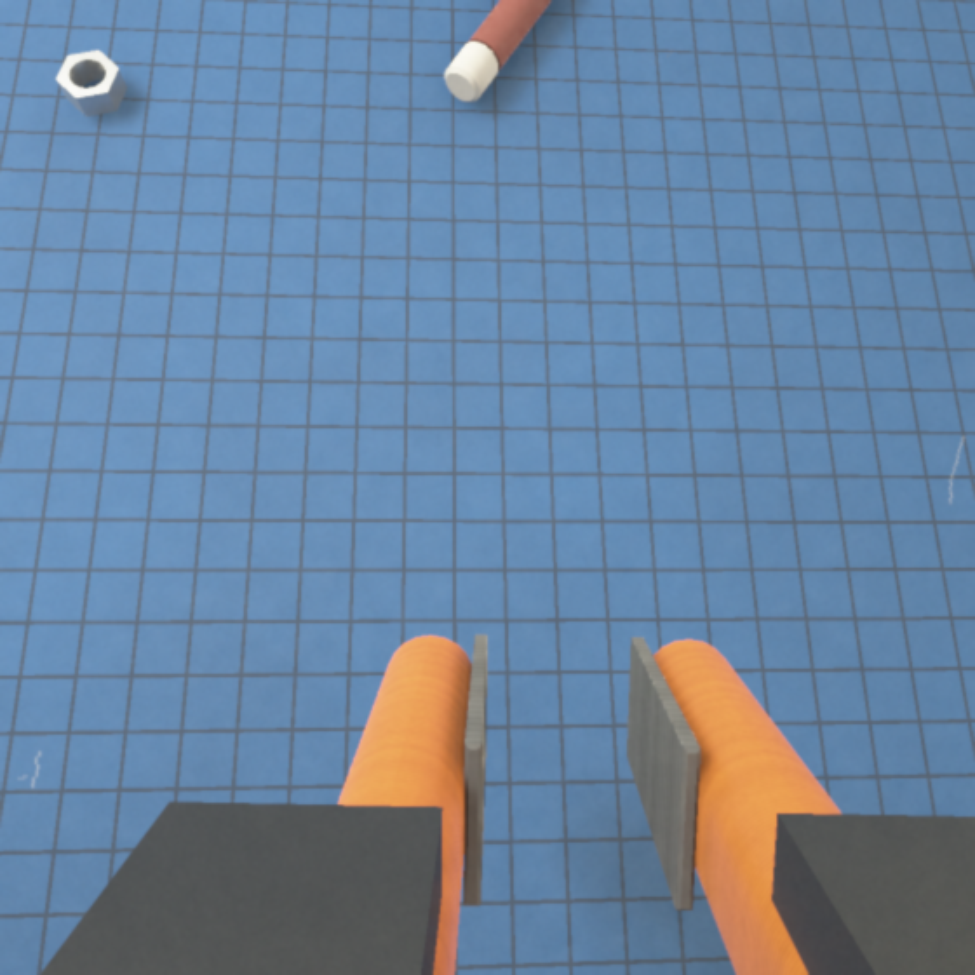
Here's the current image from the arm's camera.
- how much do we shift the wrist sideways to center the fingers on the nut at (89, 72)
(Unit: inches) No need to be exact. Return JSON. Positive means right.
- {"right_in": -4}
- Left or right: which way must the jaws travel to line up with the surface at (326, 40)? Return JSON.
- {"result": "left"}
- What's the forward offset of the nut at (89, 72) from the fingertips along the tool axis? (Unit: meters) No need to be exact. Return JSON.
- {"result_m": 0.09}
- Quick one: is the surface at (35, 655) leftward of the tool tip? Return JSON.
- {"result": true}
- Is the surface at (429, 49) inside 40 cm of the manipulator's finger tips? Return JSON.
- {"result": true}
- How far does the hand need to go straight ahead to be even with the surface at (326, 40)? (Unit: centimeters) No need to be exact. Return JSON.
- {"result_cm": 11}
